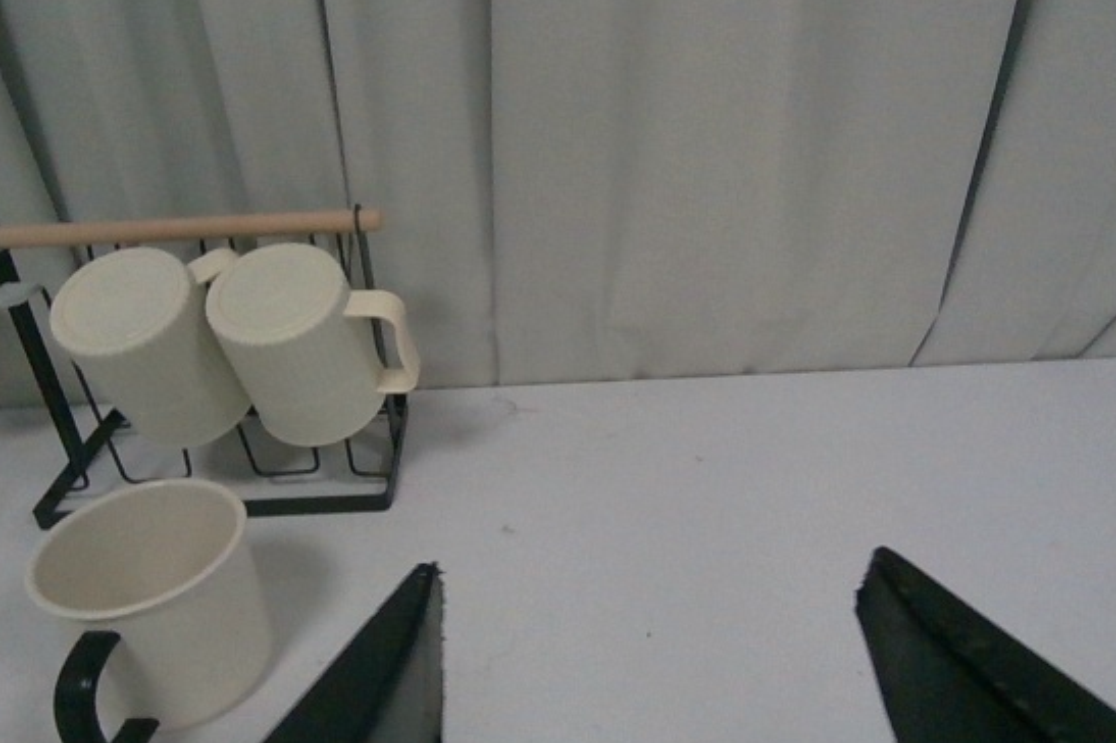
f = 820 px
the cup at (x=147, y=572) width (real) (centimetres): 8
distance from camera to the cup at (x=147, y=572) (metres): 0.42
